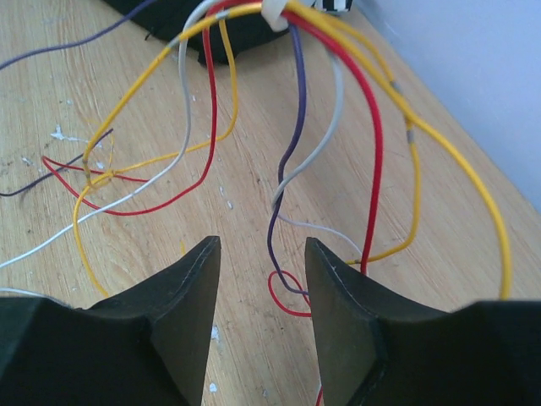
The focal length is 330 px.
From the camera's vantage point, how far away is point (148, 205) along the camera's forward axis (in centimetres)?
26.7

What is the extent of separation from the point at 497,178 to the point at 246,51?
381mm

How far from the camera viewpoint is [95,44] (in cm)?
34.7

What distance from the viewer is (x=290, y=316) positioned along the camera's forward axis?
0.26 m

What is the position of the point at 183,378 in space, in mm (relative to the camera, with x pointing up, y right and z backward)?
(-47, -24, -88)

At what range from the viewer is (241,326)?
24.0cm

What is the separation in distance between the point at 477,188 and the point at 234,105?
0.31 metres

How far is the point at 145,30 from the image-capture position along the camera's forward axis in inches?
15.18

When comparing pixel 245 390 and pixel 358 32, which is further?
pixel 358 32

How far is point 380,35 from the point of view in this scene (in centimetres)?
58.7

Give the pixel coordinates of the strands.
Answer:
(311, 157)

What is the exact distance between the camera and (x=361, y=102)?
1.479ft

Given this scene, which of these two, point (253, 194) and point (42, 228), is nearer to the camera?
point (42, 228)

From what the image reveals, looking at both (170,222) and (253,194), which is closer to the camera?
(170,222)

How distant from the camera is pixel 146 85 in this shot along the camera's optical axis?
0.34m

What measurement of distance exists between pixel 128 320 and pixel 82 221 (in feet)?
0.72

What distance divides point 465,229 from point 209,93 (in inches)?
12.85

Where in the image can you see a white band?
(272, 14)

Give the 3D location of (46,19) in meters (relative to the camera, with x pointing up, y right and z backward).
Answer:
(0.193, -0.235, -0.343)
